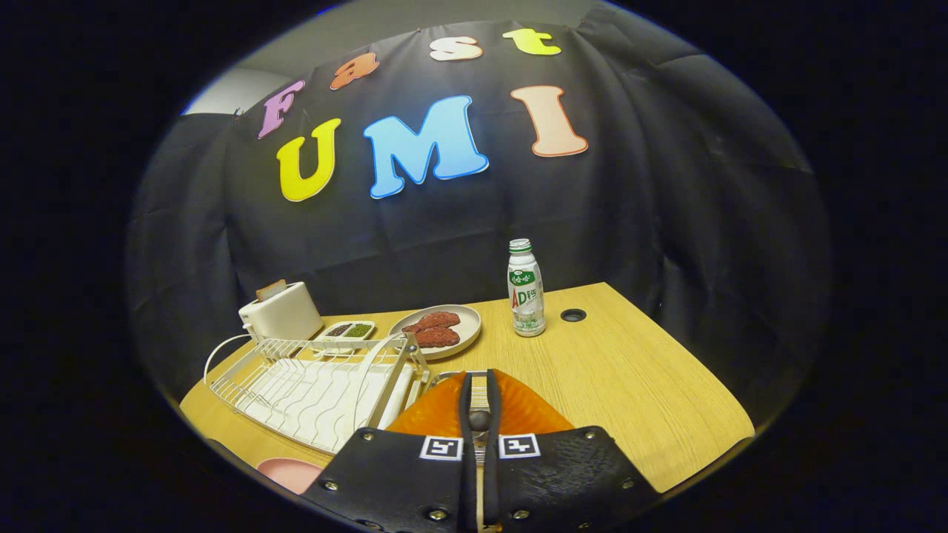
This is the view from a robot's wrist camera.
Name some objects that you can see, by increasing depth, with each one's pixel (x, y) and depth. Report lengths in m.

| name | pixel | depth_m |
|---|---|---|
| white green bottle | [525, 288] | 0.394 |
| red brown meat | [433, 337] | 0.450 |
| white round plate | [469, 327] | 0.486 |
| colorful letter | [556, 137] | 0.519 |
| red brown meat | [435, 319] | 0.519 |
| colorful letter | [445, 126] | 0.526 |
| colorful letter | [294, 187] | 0.576 |

